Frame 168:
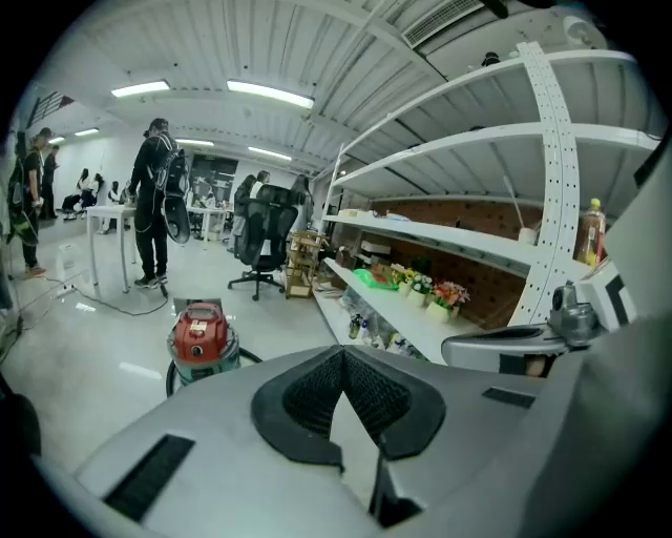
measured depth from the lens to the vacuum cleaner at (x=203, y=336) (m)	0.47
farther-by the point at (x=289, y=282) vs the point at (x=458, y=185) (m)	0.92
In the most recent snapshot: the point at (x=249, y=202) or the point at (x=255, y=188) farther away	point at (x=255, y=188)
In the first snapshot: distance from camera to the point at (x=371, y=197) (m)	1.94
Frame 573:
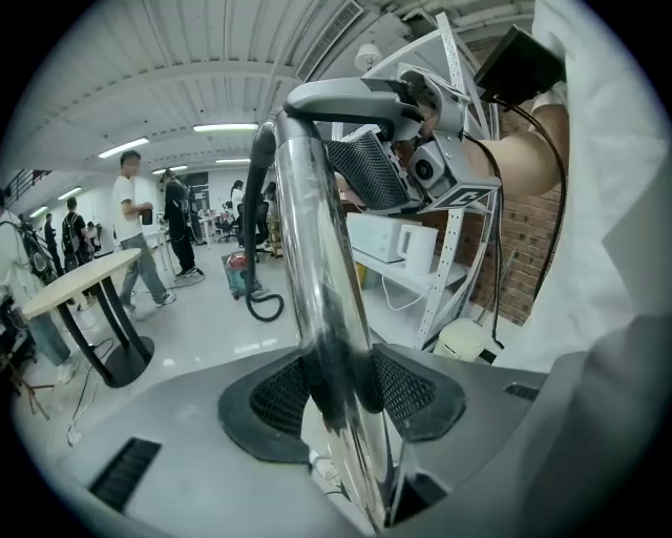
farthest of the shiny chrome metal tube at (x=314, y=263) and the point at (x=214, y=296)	point at (x=214, y=296)
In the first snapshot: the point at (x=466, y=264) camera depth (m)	0.94
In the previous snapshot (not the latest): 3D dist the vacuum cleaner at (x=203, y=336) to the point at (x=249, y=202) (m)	1.18
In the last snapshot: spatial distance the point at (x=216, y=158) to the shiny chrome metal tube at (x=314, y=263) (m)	6.46
